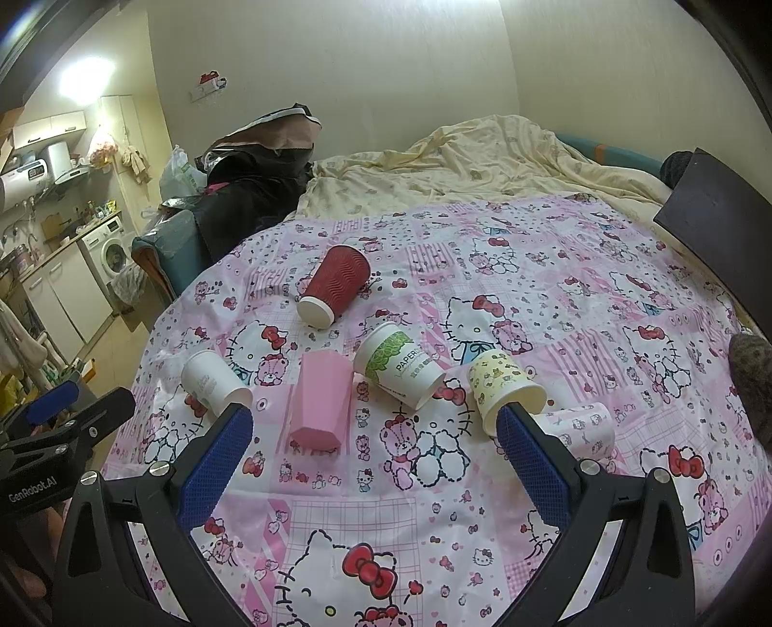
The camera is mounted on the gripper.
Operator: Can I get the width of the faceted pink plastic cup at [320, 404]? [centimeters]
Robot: 6.0 centimeters
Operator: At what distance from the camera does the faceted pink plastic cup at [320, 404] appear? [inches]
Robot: 11.1 inches
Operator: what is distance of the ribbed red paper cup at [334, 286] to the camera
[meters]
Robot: 0.447 meters
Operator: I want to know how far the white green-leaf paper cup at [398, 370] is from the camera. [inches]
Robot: 11.6 inches
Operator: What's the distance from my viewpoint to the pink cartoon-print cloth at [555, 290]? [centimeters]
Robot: 41.4 centimeters
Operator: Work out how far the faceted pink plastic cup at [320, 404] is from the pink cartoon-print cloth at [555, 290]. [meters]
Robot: 0.393 meters
